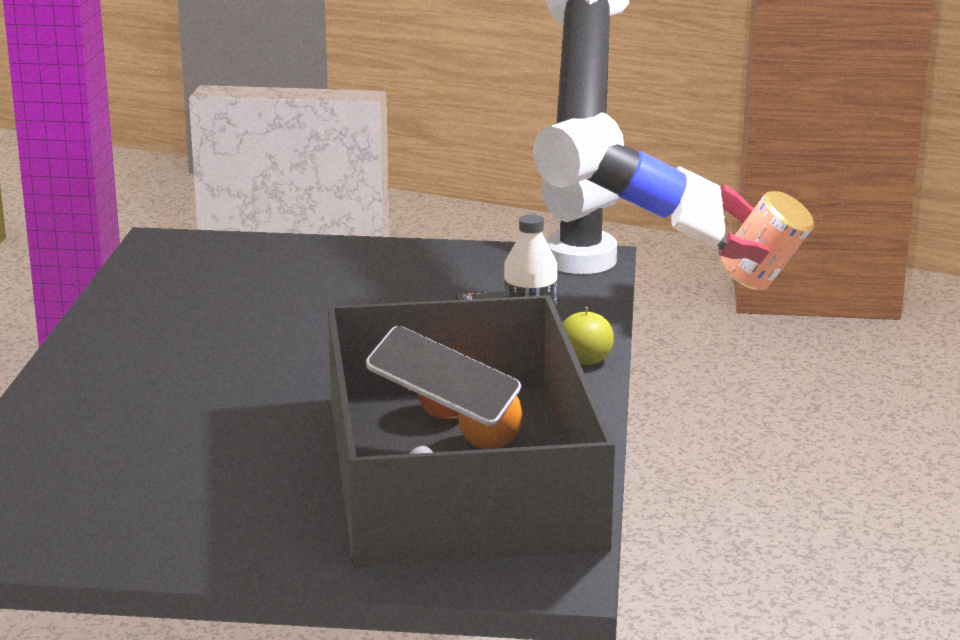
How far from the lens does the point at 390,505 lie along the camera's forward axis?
176.6cm

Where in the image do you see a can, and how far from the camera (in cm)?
(774, 232), 225.4 cm

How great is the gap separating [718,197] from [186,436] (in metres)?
0.740

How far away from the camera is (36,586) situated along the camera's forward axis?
175.7 cm

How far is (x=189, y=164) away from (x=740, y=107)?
5.469 ft

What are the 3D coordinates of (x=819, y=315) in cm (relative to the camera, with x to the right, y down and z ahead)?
(82.6, -1.1, 439.8)

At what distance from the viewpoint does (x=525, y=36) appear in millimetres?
4899

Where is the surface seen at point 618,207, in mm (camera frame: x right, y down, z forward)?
(381, -310, 4974)

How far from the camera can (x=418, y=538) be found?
5.857ft

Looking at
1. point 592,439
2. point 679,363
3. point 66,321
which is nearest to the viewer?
point 592,439

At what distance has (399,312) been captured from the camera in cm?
209.3

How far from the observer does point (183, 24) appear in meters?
5.180

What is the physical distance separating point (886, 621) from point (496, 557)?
5.131 ft

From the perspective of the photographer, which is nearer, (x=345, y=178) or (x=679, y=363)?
(x=679, y=363)

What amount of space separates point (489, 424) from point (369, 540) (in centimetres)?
22.5

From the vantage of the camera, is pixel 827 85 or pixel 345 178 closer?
pixel 827 85

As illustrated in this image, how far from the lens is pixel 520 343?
6.988ft

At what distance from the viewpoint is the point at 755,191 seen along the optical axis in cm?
428.8
